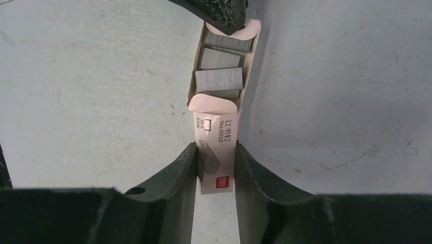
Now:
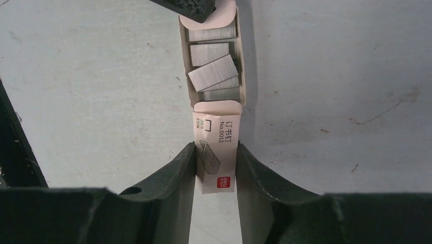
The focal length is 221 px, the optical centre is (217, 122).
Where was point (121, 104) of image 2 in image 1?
[111, 121]
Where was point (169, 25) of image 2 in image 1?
[172, 56]
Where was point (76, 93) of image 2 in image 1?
[65, 104]
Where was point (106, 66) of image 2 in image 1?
[102, 83]
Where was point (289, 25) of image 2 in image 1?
[282, 77]
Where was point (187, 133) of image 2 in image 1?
[172, 157]
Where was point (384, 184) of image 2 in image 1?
hidden
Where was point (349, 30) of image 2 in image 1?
[331, 90]
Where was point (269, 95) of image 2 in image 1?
[254, 133]
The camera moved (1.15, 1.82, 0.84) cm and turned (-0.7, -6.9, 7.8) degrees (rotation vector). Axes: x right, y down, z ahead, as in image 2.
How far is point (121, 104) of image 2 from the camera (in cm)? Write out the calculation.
Match in image 1: (111, 121)
Lens distortion: small
Without the rotation = (111, 121) rotated by (0.7, 6.9, -7.8) degrees = (143, 130)
Parallax in y = 130 - 104 = 26 px
Pixels from centre = 130 - 122 = 8 px
Depth = (focal length * move down - pixels from centre * move ahead) / parallax = (221 * 1.82 - 8 * 0.84) / 26 = (402.22 - 6.72) / 26 = 395.5 / 26 = 15.2 cm
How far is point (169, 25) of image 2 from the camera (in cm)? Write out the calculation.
Match in image 1: (172, 56)
Lens distortion: small
Without the rotation = (172, 56) rotated by (0.7, 6.9, -7.8) degrees = (190, 59)
Parallax in y = 59 - 25 = 34 px
Pixels from centre = 59 - 122 = -63 px
Depth = (focal length * move down - pixels from centre * move ahead) / parallax = (221 * 1.82 - (-63) * 0.84) / 34 = (402.22 - (-52.92)) / 34 = 455.14 / 34 = 13.4 cm
